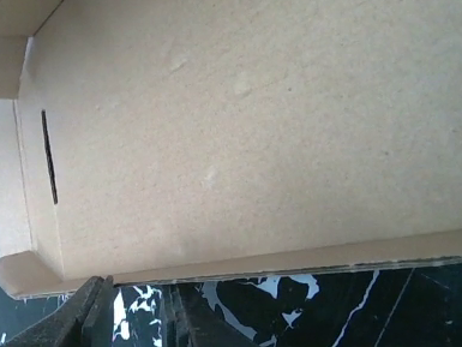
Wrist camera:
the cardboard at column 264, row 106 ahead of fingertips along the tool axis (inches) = 1.1
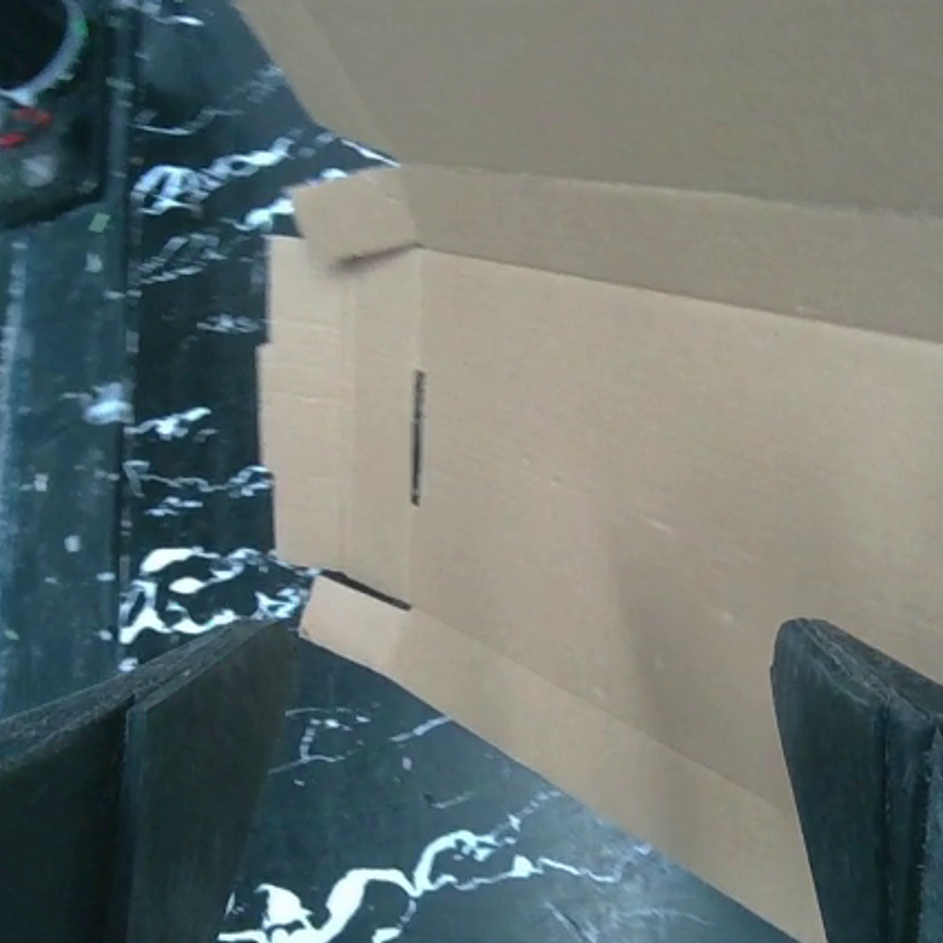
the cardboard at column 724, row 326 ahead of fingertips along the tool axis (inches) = 3.9
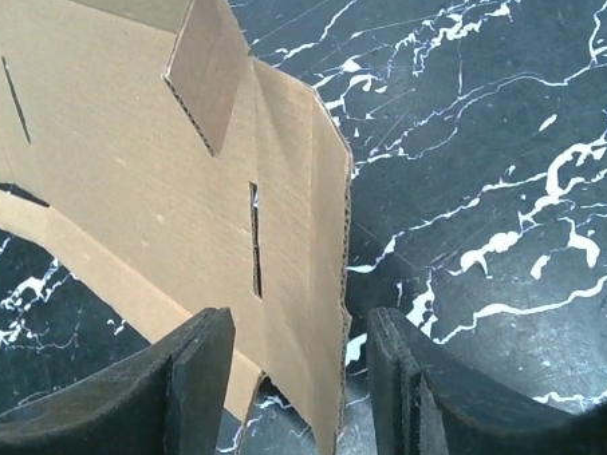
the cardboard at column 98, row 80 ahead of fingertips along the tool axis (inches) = 4.4
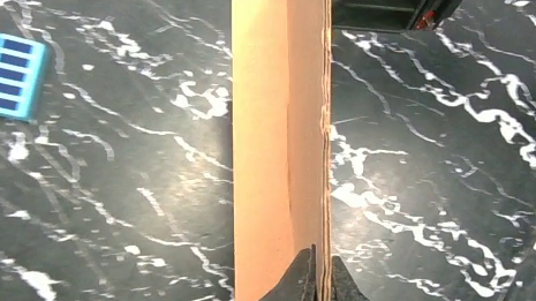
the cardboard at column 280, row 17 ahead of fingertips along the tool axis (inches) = 6.3
